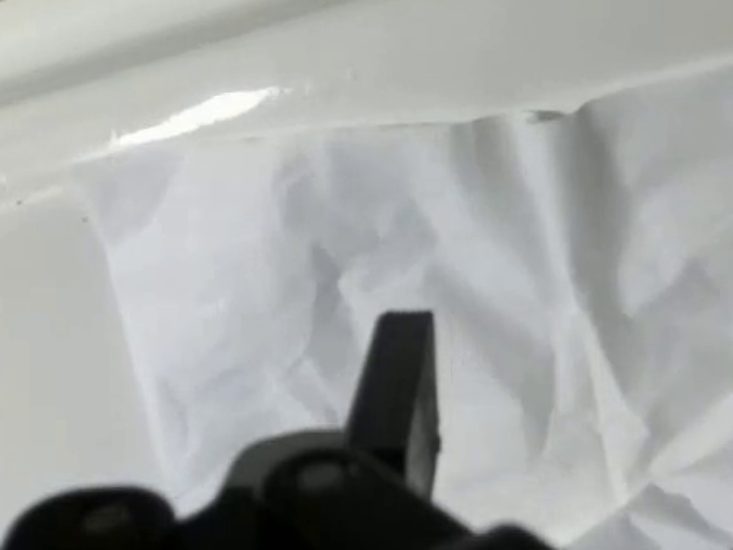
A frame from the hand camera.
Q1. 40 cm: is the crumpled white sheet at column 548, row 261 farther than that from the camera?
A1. no

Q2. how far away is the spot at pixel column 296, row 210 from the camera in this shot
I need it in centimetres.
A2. 27.1 cm

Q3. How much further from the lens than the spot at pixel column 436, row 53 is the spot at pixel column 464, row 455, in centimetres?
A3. 3.8 cm

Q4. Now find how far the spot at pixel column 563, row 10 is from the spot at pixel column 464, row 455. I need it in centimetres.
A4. 10.8 cm

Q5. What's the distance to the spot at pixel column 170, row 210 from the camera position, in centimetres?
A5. 28.2 cm

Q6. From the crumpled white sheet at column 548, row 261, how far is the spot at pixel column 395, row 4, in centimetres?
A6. 6.3 cm

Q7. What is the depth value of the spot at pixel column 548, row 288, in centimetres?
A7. 25.9 cm

